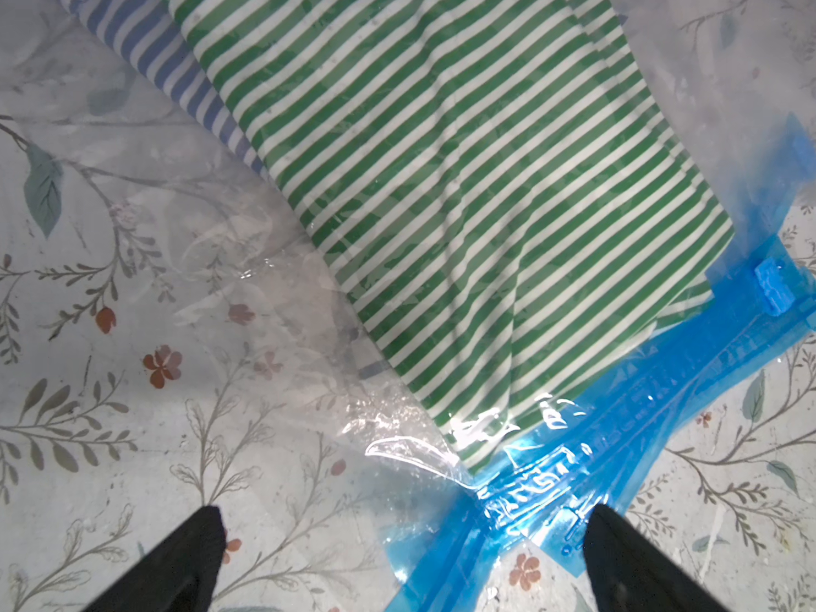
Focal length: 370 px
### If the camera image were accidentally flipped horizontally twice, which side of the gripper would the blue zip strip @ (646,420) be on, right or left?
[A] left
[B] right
[B] right

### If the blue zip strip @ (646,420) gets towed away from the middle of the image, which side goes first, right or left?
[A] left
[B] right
[B] right

